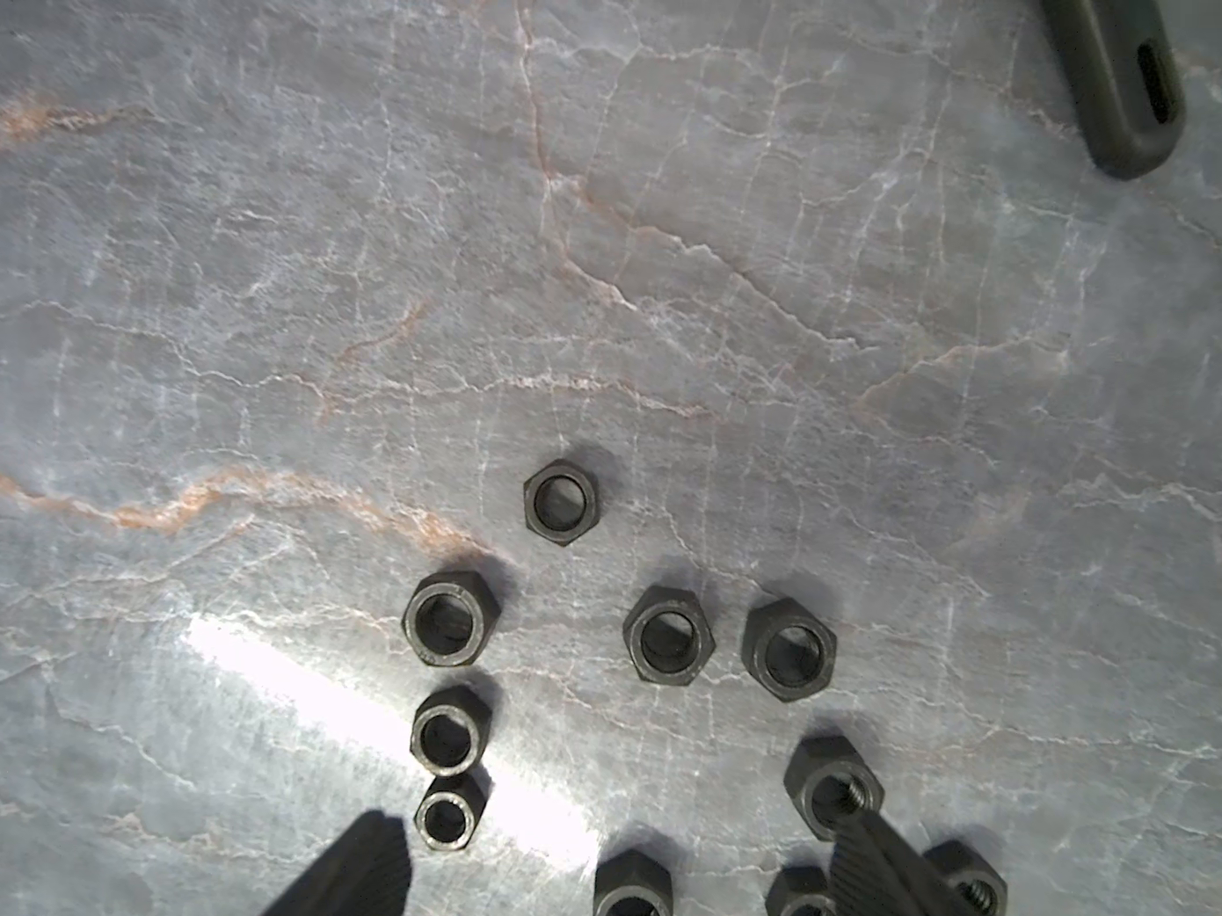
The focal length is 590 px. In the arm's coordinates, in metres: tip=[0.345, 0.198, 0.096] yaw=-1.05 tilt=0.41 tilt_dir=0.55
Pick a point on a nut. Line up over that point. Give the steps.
Nut: at (787, 639)
Going straight down, the gripper lands at: (616, 679)
Error right in the image ≈ 0.049 m
Error up in the image ≈ 0.013 m
Image right, in the arm's axes = (cos(yaw), sin(yaw)) = (cos(-1.05), sin(-1.05)) = (0.498, -0.867)
Image up, in the arm's axes = (-sin(yaw), cos(yaw)) = (0.867, 0.498)
Move = error right × image right + error up × image up = 0.049 × (0.498, -0.867) + 0.013 × (0.867, 0.498) = (0.036, -0.036) m
Target = tip + move = (0.345, 0.198) + (0.036, -0.036) = (0.381, 0.162) m
Length of the move = √(0.036² + (-0.036)²) = 0.051 m
Lined up already (within 0.02 m)? 0.051 ≥ 0.02, so no
